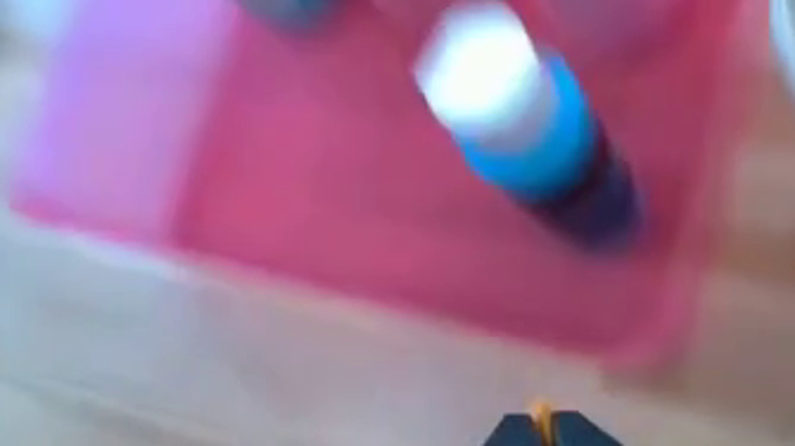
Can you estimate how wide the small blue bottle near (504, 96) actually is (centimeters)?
roughly 3.3 centimeters
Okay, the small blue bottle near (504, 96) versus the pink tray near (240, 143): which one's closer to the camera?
the small blue bottle
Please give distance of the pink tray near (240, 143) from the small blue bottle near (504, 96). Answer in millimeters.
roughly 200 millimeters
